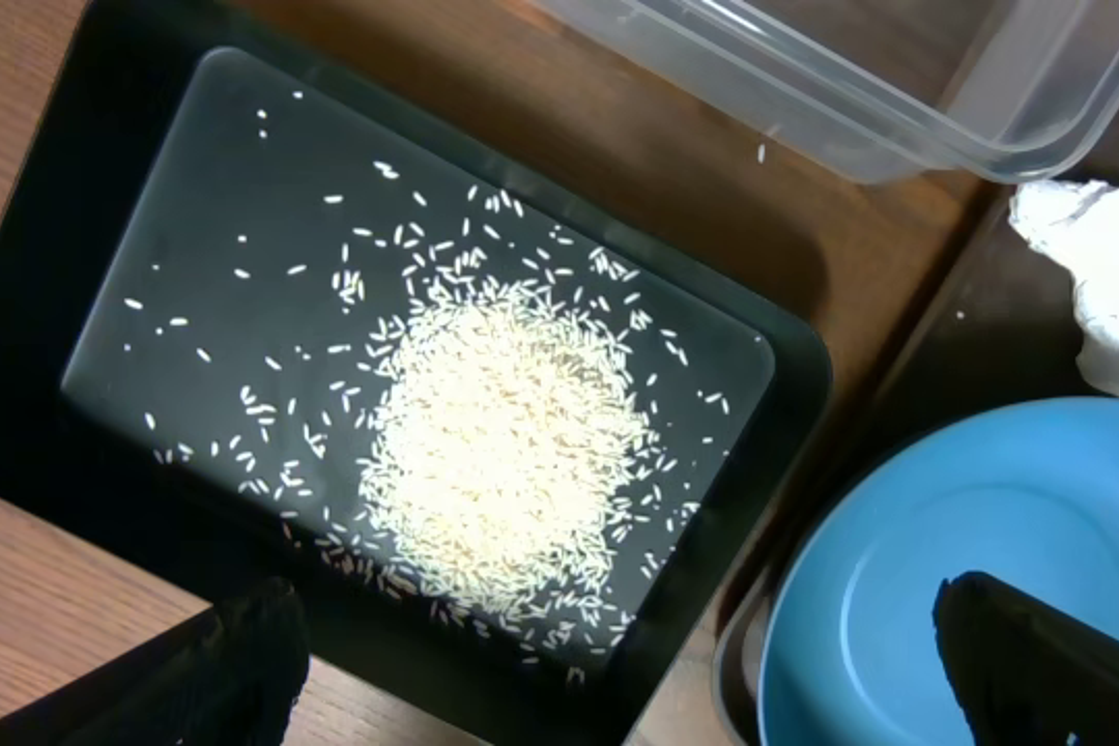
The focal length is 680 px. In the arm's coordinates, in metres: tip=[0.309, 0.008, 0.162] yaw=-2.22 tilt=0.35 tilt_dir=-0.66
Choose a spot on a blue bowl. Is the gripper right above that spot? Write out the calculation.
Blue bowl: at (1093, 498)
Where the gripper would land: (611, 413)
Offset right in the picture ≈ 0.187 m
Offset up in the picture ≈ -0.029 m
Picture right, in the arm's axes = (cos(yaw), sin(yaw)) = (cos(-2.22), sin(-2.22)) = (-0.605, -0.797)
Picture up, in the arm's axes = (-sin(yaw), cos(yaw)) = (0.797, -0.605)
Move = offset right * picture right + offset up * picture up = 0.187 * (-0.605, -0.797) + (-0.029) * (0.797, -0.605) = (-0.136, -0.131) m
Goal = tip + move = (0.309, 0.008) + (-0.136, -0.131) = (0.173, -0.123) m
Distance to move = sqrt((-0.136)^2 + (-0.131)^2) = 0.189 m
Lined up (within 0.02 m)? 0.189 >= 0.02, so no
